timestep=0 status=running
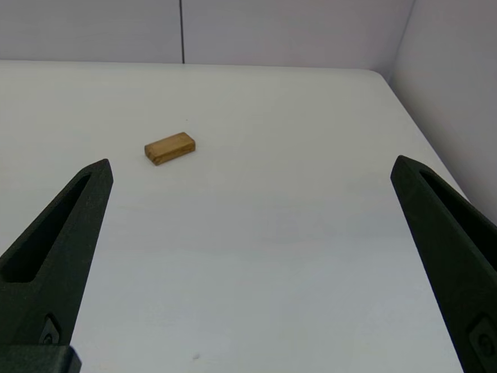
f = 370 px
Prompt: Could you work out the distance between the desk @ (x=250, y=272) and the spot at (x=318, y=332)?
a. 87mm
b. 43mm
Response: a

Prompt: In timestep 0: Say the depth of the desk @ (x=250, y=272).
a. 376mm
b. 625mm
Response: a

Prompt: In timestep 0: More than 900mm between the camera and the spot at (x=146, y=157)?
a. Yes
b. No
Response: b

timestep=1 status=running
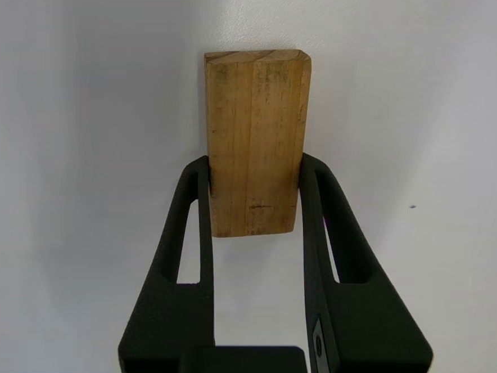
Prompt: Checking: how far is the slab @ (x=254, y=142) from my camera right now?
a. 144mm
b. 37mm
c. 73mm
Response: a

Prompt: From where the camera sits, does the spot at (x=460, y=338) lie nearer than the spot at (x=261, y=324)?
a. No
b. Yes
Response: a

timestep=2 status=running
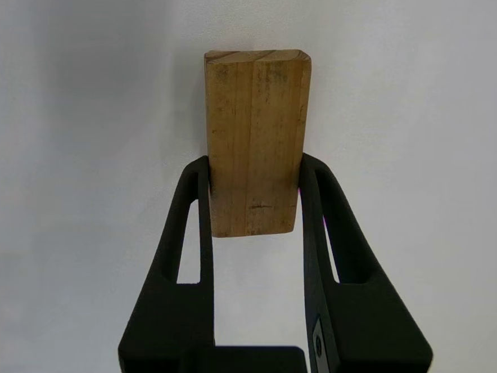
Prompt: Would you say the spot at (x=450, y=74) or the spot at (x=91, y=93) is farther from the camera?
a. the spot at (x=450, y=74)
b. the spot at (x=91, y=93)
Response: a

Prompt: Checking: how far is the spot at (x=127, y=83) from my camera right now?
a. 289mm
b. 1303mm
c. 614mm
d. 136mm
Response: d

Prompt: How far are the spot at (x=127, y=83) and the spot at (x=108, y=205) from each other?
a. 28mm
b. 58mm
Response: b

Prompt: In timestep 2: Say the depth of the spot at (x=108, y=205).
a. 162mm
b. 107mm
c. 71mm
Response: a

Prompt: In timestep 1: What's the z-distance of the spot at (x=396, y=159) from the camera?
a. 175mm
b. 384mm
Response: a

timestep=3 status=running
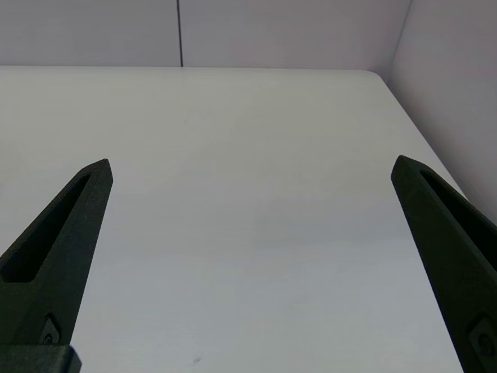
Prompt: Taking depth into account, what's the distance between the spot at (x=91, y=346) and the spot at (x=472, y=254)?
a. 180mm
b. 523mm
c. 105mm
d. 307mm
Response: d

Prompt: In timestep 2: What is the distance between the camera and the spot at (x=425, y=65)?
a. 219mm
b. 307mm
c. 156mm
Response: c

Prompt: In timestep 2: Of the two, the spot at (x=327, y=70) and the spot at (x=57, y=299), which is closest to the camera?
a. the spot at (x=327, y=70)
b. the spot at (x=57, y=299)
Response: a

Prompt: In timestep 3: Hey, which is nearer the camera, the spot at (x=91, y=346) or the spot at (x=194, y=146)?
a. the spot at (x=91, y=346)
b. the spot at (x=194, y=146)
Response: a

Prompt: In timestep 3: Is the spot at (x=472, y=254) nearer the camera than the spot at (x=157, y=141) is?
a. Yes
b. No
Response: a

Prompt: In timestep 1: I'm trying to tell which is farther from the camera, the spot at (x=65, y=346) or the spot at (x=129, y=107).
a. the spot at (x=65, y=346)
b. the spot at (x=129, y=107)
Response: a

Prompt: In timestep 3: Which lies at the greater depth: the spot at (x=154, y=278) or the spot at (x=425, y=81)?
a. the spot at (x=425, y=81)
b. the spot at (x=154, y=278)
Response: a

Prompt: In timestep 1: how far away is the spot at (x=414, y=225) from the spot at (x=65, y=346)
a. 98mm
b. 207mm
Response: b

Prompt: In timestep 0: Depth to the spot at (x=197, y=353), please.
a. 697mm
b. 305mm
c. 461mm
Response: b

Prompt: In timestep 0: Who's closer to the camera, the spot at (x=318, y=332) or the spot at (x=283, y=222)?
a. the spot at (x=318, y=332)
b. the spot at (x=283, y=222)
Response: a

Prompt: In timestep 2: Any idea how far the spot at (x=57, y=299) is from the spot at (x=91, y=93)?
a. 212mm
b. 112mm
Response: b

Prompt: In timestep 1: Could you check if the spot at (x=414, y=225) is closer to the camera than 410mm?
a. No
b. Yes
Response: b

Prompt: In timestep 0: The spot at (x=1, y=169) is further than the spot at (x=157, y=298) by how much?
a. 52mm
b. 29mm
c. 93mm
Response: c

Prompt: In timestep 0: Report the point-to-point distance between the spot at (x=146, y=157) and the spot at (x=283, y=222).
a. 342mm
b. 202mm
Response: b

